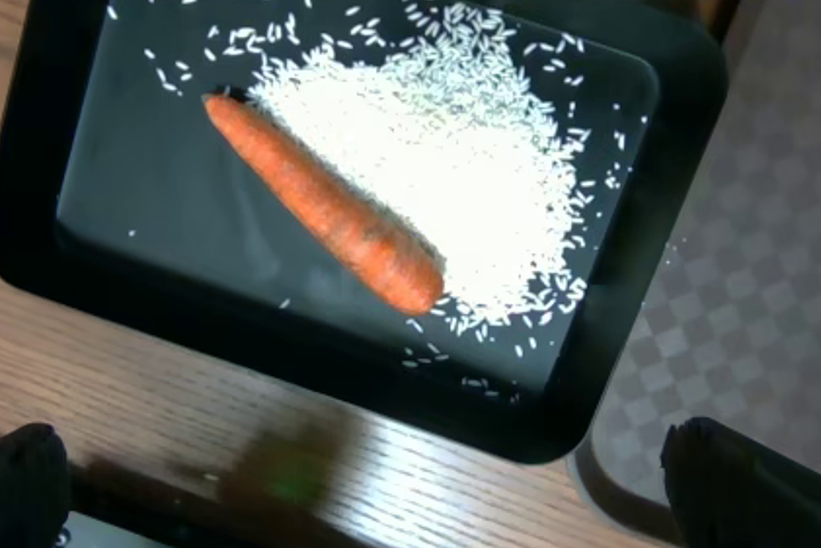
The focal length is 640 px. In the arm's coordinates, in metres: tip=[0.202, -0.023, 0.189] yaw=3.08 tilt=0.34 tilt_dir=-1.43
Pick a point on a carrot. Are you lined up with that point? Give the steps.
Carrot: at (367, 240)
Where the gripper would land: (387, 264)
Offset right in the picture ≈ -0.008 m
Offset up in the picture ≈ 0.010 m
Picture right, in the arm's axes = (cos(yaw), sin(yaw)) = (cos(3.08), sin(3.08)) = (-0.998, 0.062)
Picture up, in the arm's axes = (-sin(yaw), cos(yaw)) = (-0.062, -0.998)
Move = offset right · picture right + offset up · picture up = -0.008 · (-0.998, 0.062) + 0.010 · (-0.062, -0.998) = (0.007, -0.010) m
Target = tip + move = (0.202, -0.023) + (0.007, -0.010) = (0.209, -0.033) m
Length of the move = √(0.007² + (-0.010)²) = 0.012 m
Lined up (within 0.02 m)? 0.012 < 0.02, so yes
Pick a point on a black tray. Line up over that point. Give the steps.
Black tray: at (168, 279)
Where the gripper would land: (387, 264)
Offset right in the picture ≈ -0.105 m
Offset up in the picture ≈ -0.016 m
Picture right, in the arm's axes = (cos(yaw), sin(yaw)) = (cos(3.08), sin(3.08)) = (-0.998, 0.062)
Picture up, in the arm's axes = (-sin(yaw), cos(yaw)) = (-0.062, -0.998)
Move = offset right · picture right + offset up · picture up = -0.105 · (-0.998, 0.062) + (-0.016) · (-0.062, -0.998) = (0.106, 0.009) m
Target = tip + move = (0.202, -0.023) + (0.106, 0.009) = (0.308, -0.014) m
Length of the move = √(0.106² + 0.009²) = 0.106 m
Lined up before the move (within 0.02 m)? 0.106 ≥ 0.02, so no
